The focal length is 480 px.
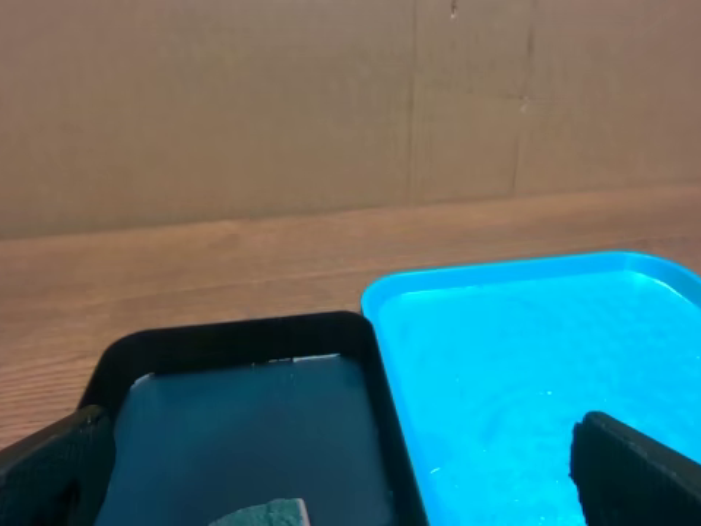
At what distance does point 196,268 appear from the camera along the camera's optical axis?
504 millimetres

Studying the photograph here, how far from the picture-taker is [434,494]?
265mm

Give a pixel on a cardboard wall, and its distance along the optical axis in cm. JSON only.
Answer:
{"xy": [316, 103], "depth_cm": 56.7}

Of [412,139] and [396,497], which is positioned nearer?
[396,497]

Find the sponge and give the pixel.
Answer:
[267, 513]

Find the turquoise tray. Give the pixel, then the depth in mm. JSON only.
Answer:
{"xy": [562, 367], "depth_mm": 349}

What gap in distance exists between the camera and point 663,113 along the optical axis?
24.99 inches

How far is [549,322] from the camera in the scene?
397 mm

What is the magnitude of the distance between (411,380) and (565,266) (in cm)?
21.6

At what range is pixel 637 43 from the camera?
585 millimetres

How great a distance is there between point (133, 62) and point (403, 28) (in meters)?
0.305

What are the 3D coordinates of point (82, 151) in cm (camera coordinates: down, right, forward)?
(-13.3, -31.9, 55.8)

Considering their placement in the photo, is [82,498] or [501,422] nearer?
[82,498]

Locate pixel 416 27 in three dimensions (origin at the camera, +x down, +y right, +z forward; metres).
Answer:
(-0.270, 0.076, 0.542)

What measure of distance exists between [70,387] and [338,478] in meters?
0.219

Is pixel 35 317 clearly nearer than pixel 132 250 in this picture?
Yes

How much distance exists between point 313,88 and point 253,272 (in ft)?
0.764

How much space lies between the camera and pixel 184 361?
0.349m

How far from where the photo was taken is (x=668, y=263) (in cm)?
44.4

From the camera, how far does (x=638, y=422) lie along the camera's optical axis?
0.303 metres
